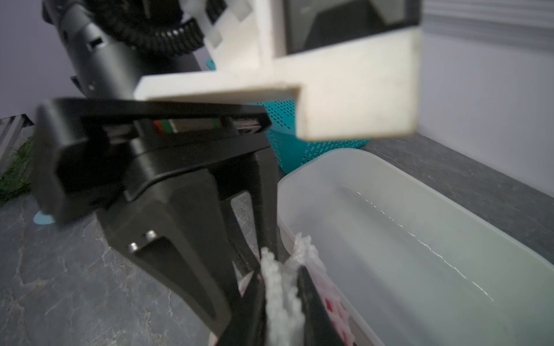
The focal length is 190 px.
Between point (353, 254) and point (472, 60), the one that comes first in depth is point (353, 254).
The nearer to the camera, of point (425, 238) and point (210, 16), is point (210, 16).
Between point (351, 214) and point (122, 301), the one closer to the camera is point (122, 301).
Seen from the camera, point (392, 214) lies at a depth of 9.9 in.
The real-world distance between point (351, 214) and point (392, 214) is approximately 2.0 in.
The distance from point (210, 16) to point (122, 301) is 10.2 in.
